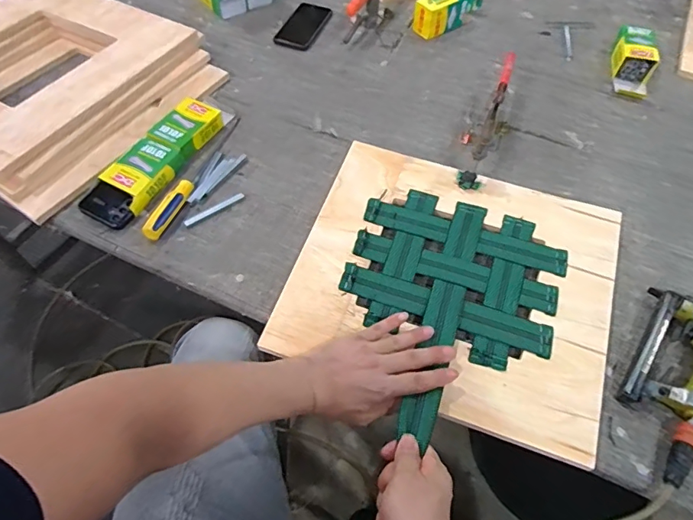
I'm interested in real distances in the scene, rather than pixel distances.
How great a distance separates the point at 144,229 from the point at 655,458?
72.2cm

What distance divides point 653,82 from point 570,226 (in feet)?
1.547

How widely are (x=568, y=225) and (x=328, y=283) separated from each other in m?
0.376

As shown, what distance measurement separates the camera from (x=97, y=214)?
2.380 feet

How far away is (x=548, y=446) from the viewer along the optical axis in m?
0.551

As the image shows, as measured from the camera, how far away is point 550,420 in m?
0.568

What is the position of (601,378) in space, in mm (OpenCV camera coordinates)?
(314, 145, 597)

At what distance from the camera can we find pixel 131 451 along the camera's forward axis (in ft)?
1.143

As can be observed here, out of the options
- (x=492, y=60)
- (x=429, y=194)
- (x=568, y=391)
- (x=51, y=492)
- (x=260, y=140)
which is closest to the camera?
(x=51, y=492)

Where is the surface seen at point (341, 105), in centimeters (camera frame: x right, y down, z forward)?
(-0.9, -29.1, 90.4)

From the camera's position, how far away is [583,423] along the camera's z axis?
0.565m

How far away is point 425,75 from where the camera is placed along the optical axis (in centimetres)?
96.3

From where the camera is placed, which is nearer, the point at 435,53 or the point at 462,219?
the point at 462,219

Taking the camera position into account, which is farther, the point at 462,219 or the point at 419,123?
the point at 419,123

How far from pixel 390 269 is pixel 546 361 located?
234 millimetres

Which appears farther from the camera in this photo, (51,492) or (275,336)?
(275,336)

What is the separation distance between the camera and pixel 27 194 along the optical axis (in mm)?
731

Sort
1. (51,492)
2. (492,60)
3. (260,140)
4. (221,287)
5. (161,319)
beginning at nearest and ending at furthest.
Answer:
(51,492) < (221,287) < (260,140) < (492,60) < (161,319)

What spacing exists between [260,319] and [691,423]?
1.772ft

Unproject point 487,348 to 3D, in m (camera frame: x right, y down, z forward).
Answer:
(0.180, 0.113, 0.617)

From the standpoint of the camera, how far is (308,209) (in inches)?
29.76

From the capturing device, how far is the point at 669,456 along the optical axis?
55.2 cm

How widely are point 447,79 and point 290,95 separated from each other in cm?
31.1
